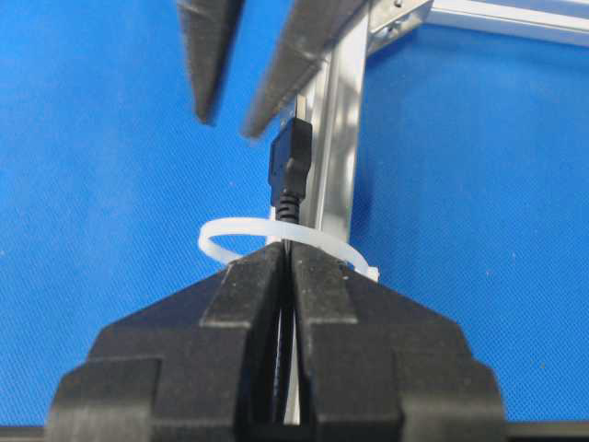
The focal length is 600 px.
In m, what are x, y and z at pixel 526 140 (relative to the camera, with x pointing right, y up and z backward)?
(0.103, 0.039, -0.260)

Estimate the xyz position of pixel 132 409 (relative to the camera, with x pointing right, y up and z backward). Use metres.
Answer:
(-0.020, -0.023, -0.077)

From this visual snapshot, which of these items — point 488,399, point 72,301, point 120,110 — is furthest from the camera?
point 120,110

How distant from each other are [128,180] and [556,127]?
186mm

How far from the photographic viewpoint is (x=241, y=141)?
252 millimetres

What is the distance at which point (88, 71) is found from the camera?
0.861 ft

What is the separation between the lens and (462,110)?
264 mm

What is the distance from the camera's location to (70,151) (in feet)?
0.808

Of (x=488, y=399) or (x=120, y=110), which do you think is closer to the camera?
(x=488, y=399)

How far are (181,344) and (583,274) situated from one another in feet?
0.659

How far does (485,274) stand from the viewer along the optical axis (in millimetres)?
236

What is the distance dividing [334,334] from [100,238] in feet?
0.535

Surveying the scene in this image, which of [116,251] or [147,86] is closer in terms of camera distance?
[116,251]

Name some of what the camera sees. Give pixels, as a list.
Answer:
- wire (290, 170)

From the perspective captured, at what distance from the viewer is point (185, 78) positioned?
26.3cm

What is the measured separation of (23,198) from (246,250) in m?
0.091

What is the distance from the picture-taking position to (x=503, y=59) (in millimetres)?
275

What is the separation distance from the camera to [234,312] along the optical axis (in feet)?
0.333
